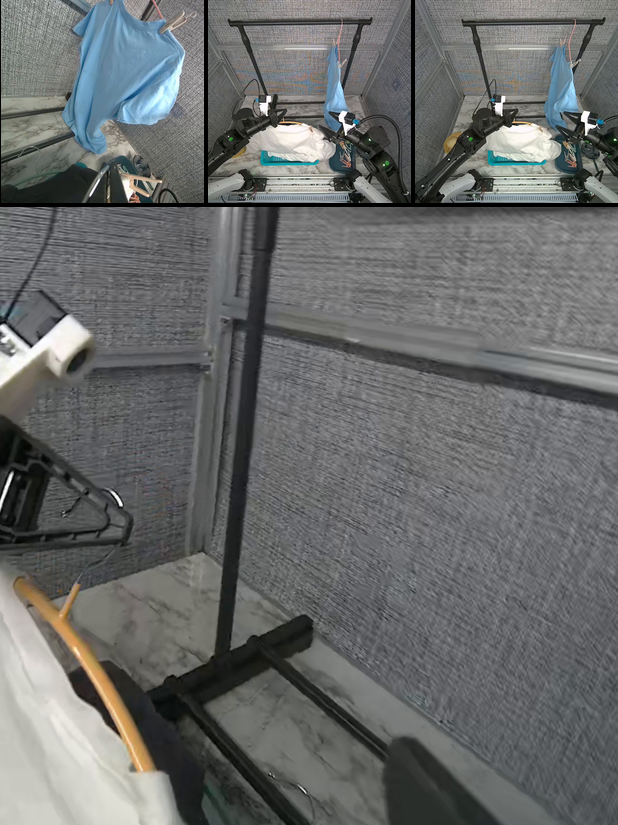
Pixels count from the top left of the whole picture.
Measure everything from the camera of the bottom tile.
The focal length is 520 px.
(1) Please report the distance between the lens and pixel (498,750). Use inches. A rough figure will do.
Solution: About 30 in
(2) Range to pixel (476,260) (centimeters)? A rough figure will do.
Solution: About 66 cm
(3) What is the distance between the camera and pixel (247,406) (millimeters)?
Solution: About 587 mm
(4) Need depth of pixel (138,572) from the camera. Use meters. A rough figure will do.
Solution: About 0.98 m
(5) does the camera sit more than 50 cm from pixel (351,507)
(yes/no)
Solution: Yes
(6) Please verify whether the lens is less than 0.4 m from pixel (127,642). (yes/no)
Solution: No
